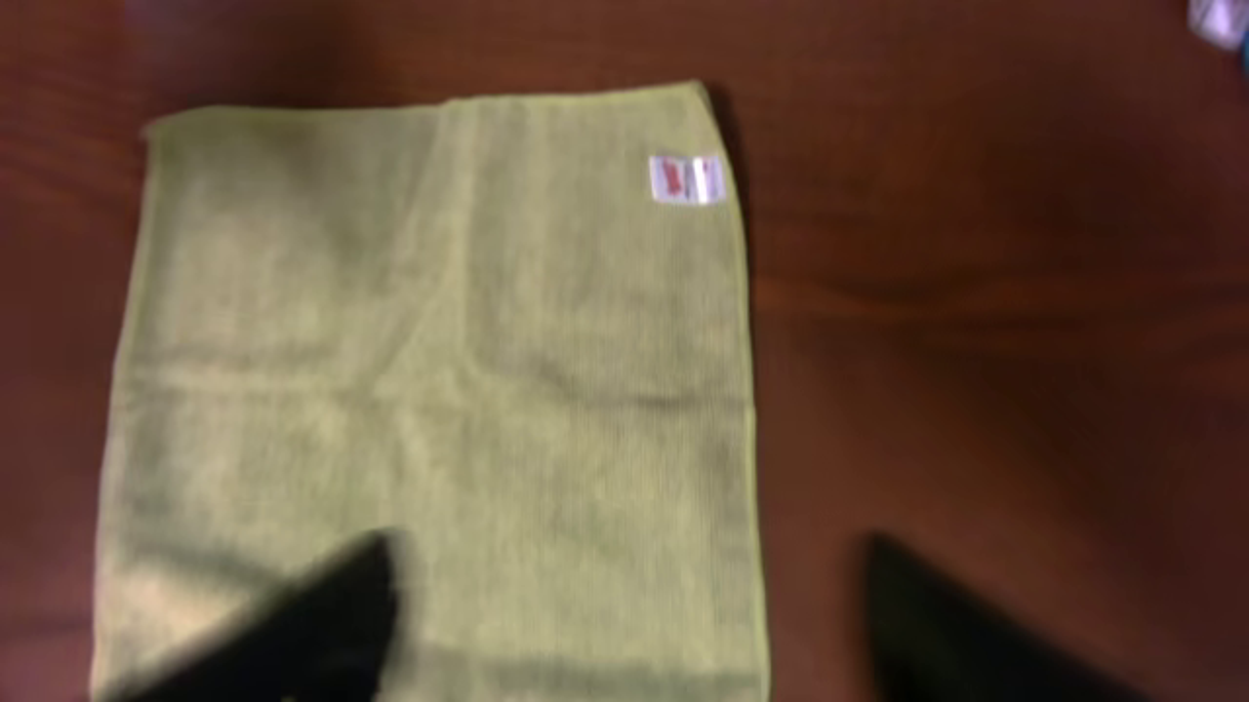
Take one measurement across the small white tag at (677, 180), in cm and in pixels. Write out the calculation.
Physical size: about 3.4 cm
Opposite edges: (652, 180), (723, 180)
Size in pixels = 723 - 652 = 71 px
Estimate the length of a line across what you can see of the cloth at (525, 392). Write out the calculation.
Physical size: about 30.9 cm
Opposite edges: (114, 392), (750, 392)
Size in pixels = 750 - 114 = 636 px
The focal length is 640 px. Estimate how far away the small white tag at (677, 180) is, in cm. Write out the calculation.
Distance from the camera = focal length * physical size / size in pixels = 640 * 3.4 / 71 = 30.6 cm
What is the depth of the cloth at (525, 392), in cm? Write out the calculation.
Distance from the camera = focal length * physical size / size in pixels = 640 * 30.9 / 636 = 31.1 cm
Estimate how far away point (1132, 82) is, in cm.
29.6
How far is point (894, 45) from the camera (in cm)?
31.0
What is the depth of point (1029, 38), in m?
0.305
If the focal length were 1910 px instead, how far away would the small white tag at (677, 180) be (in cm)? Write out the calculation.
Distance from the camera = focal length * physical size / size in pixels = 1910 * 3.4 / 71 = 91.5 cm
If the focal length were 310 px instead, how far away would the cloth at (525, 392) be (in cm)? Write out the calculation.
Distance from the camera = focal length * physical size / size in pixels = 310 * 30.9 / 636 = 15.1 cm
